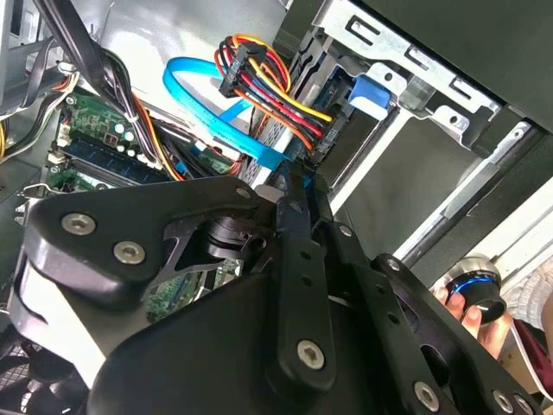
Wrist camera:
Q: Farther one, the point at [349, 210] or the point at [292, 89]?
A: The point at [349, 210].
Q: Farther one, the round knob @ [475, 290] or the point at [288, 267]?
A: The round knob @ [475, 290].
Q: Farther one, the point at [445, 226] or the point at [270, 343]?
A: The point at [445, 226].
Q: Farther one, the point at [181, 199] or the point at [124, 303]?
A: The point at [181, 199].
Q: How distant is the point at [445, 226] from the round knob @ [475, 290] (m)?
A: 0.275 m.
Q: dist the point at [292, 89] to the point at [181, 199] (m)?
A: 0.130 m.
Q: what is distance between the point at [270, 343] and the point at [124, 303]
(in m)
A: 0.029 m.
